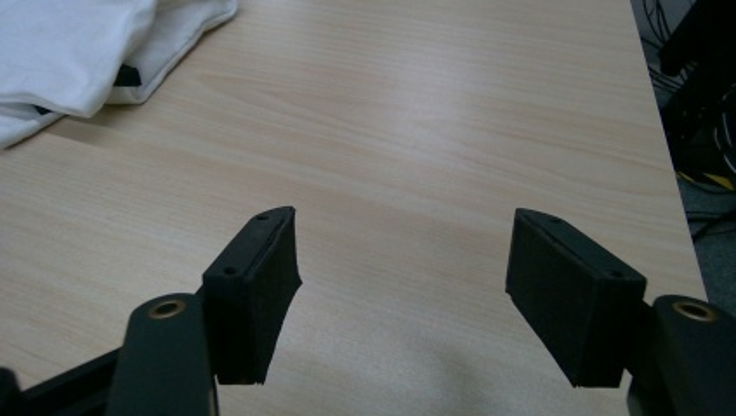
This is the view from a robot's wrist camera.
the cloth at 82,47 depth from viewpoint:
0.225 m
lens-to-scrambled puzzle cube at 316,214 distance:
not in the image
